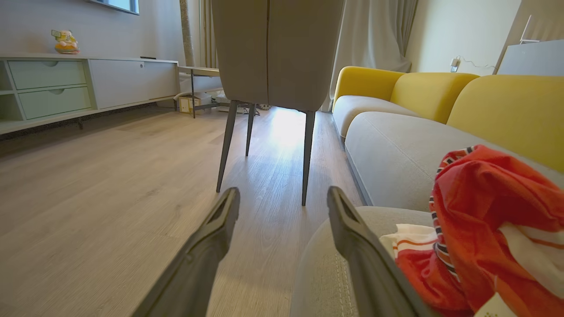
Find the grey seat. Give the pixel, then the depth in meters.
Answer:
(396, 154), 0.695 meters

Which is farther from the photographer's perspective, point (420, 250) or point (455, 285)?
point (420, 250)

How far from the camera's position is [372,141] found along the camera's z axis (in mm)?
945

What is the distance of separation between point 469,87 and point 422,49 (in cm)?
163.0

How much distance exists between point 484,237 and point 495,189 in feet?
0.120

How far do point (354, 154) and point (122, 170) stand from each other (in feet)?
3.900

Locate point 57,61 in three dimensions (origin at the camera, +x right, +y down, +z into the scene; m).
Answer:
(-1.247, -0.542, 1.148)

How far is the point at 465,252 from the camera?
0.155m

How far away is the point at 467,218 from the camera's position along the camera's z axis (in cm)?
16.2

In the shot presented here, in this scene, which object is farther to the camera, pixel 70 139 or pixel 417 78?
pixel 417 78

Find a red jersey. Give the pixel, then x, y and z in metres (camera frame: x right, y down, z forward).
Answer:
[489,207], at (0.151, 0.035, 0.152)

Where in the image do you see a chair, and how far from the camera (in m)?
[277, 53], 0.678 m

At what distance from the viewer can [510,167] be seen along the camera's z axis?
150 mm

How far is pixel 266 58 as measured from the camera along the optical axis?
0.693 m

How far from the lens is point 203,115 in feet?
7.784

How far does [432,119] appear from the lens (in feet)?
4.905

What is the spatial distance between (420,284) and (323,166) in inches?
46.89

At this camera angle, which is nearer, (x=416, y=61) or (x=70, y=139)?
(x=70, y=139)

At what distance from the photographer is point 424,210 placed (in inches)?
19.36

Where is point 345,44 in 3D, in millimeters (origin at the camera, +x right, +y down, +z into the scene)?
(844, -1499, 2837)
